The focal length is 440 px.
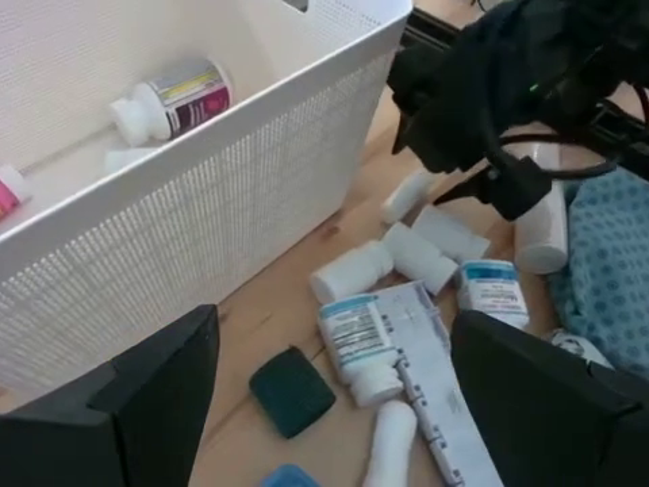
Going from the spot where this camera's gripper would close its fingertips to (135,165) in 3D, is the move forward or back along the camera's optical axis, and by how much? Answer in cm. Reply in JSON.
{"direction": "forward", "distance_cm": 8.8}

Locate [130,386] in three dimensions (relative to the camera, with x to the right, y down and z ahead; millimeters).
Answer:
(-29, 21, 63)

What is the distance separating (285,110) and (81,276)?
0.147 meters

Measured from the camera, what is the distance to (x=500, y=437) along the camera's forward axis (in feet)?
0.285

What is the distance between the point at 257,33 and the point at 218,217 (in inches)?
9.34

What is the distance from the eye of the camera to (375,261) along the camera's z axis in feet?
1.330

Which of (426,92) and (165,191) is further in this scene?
(426,92)

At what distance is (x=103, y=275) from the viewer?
236mm

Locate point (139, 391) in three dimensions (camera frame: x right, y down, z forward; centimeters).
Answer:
(-2.7, 2.2, 6.2)

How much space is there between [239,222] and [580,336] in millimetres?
303

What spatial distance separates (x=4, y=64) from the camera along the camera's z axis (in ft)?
1.247

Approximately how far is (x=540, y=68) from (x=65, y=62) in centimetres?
42.3

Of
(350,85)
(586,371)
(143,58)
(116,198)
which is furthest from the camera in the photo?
(143,58)

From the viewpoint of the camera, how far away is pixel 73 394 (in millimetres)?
61

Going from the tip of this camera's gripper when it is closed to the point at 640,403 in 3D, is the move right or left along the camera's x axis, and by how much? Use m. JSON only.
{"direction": "right", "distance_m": 0.041}

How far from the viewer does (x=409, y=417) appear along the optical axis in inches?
13.20

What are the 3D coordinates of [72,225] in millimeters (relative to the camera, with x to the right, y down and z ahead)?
(-115, -8, 192)

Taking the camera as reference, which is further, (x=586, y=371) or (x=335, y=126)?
(x=335, y=126)

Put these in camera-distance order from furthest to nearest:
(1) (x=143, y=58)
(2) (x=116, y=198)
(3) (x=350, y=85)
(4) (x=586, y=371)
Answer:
(1) (x=143, y=58), (3) (x=350, y=85), (2) (x=116, y=198), (4) (x=586, y=371)

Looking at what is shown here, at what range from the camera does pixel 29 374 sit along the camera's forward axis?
245mm

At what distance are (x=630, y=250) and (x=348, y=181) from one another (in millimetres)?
272

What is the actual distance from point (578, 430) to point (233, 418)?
0.320 meters

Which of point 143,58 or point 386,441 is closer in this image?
point 386,441

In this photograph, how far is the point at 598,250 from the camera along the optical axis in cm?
41.6

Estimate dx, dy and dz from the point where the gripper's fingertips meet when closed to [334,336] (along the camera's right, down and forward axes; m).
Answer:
(0.005, 0.055, 0.246)

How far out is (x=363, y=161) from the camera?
0.519m

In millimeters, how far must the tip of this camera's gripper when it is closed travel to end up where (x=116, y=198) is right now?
143
